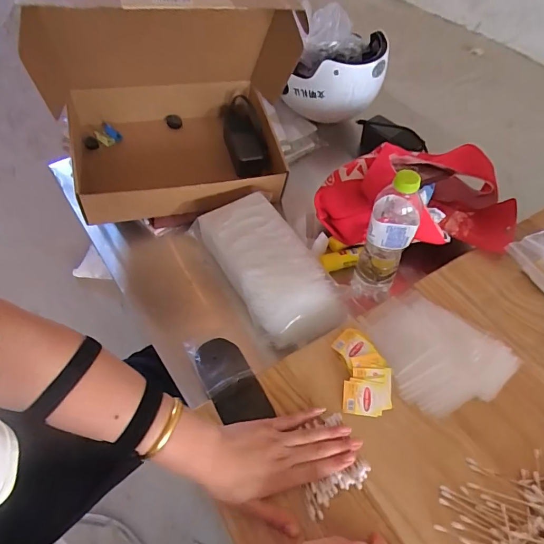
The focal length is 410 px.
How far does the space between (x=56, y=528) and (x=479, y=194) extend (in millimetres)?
841

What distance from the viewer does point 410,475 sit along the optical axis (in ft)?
1.55

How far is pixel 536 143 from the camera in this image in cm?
179.7

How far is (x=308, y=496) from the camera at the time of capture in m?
0.45

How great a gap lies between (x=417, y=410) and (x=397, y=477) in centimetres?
8.3

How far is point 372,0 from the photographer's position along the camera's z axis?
7.376 feet

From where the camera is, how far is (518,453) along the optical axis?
48.0 centimetres

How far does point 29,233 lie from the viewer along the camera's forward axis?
1.41 meters

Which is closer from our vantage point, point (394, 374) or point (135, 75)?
point (394, 374)

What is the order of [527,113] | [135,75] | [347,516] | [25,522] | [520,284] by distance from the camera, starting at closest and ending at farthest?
[347,516] → [25,522] → [520,284] → [135,75] → [527,113]

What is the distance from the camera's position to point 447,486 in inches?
18.09

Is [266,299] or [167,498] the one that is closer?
[266,299]

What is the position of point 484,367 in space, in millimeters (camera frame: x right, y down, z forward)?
(261, 118, 506)

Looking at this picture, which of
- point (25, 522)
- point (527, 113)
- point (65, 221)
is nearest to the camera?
point (25, 522)

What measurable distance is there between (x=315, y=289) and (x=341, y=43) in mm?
553

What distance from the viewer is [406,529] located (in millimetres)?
438

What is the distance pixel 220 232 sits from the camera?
0.66 m

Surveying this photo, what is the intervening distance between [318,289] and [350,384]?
148 mm

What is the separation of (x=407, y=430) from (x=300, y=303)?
0.21m

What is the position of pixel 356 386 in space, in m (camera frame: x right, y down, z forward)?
(0.107, 0.146, 0.523)

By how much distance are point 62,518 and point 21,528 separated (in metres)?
0.05

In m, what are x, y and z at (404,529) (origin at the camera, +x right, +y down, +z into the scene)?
(0.141, 0.275, 0.438)

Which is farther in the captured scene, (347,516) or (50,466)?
(50,466)
